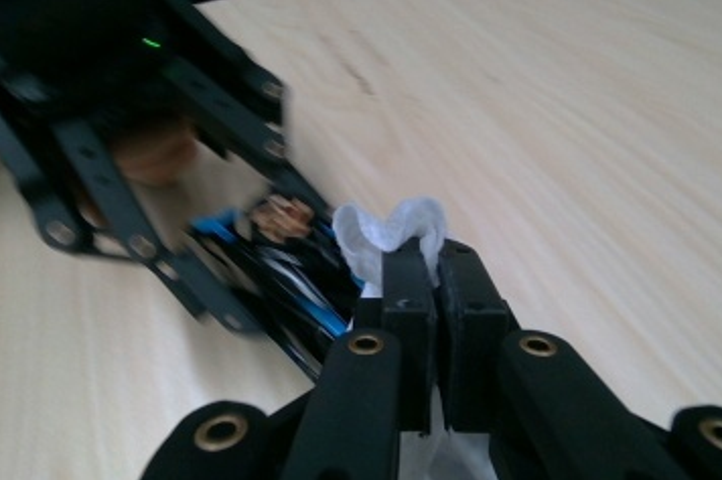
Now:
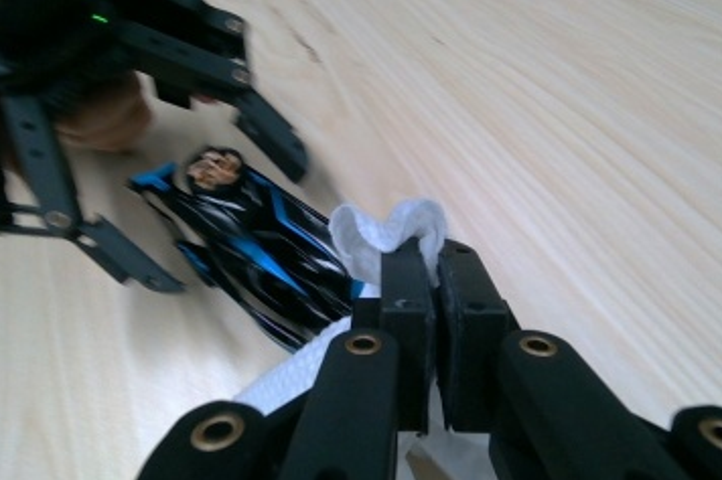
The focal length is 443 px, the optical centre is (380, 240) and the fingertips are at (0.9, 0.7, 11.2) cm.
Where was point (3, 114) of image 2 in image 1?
[56, 141]
